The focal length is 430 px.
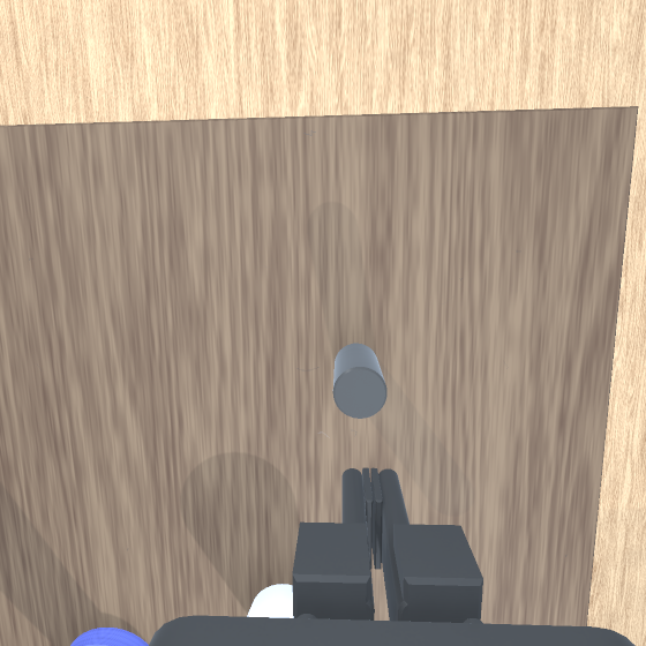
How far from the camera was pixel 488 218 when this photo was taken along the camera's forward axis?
1.030 feet

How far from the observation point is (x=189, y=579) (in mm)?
375

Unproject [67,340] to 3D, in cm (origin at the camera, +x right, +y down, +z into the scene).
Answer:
(-20.5, 1.4, 34.3)

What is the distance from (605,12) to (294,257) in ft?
3.11

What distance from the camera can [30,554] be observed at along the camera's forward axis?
37.7 centimetres

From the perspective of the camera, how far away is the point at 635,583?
103.3 cm

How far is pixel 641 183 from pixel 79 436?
1.08m

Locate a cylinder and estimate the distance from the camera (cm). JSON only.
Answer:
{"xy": [358, 382], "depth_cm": 26.5}

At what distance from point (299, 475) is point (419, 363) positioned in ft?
0.45

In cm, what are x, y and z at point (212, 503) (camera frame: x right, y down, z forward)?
(-9.3, 15.3, 36.1)

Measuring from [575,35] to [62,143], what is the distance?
970 mm

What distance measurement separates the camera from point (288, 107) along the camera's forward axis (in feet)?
2.91

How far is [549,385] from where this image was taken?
0.33m

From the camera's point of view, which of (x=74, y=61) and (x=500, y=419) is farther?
(x=74, y=61)

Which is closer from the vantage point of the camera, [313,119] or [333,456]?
[313,119]

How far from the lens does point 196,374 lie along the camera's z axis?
34.3 cm

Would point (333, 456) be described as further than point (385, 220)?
Yes

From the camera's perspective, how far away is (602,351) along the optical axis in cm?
32.6
